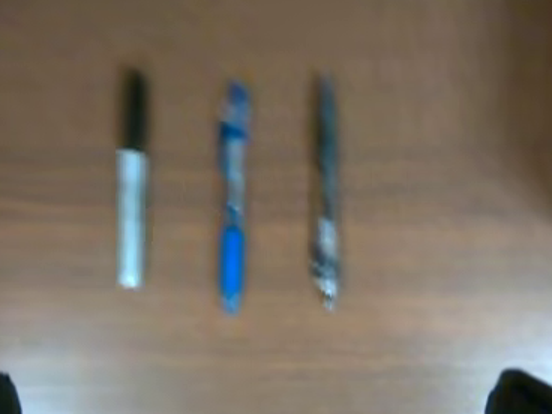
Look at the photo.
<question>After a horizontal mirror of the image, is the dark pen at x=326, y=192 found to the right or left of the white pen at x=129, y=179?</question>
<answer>left</answer>
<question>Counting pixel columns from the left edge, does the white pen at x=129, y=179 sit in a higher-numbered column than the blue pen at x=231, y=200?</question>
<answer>no</answer>
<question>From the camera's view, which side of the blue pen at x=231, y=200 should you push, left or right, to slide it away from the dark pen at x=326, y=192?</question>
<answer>right</answer>
